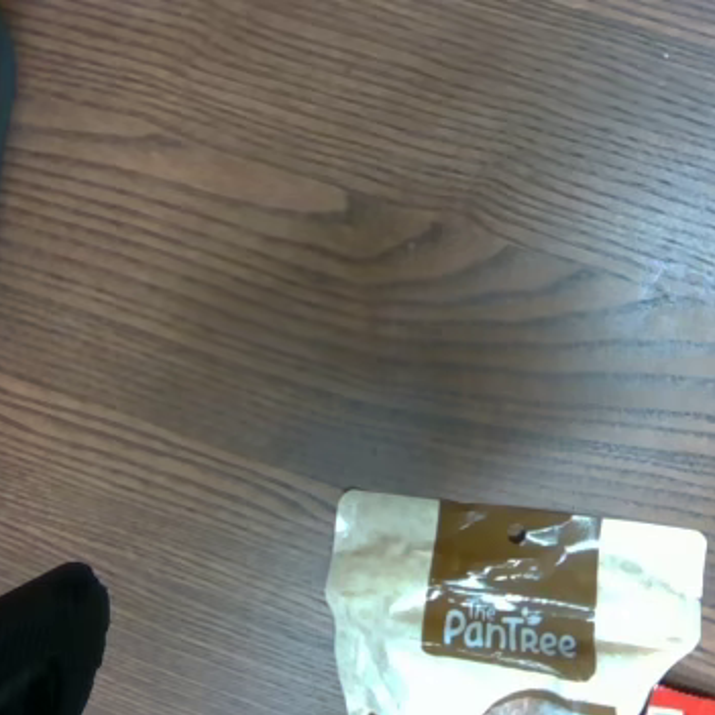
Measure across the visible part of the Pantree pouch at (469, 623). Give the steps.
True size ~ 15.3 cm
Endpoints: (332, 609), (693, 646)
Apparent size = sqrt((693 - 332)**2 + (646 - 609)**2) = 363 px
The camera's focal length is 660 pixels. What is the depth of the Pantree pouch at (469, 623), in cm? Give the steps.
Distance from the camera = focal length * true size / apparent size = 660 * 15.3 / 363 = 27.8 cm
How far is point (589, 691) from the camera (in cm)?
27.6
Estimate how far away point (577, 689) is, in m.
0.27
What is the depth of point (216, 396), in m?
0.29
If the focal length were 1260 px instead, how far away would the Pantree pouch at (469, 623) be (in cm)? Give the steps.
Distance from the camera = focal length * true size / apparent size = 1260 * 15.3 / 363 = 53.1 cm
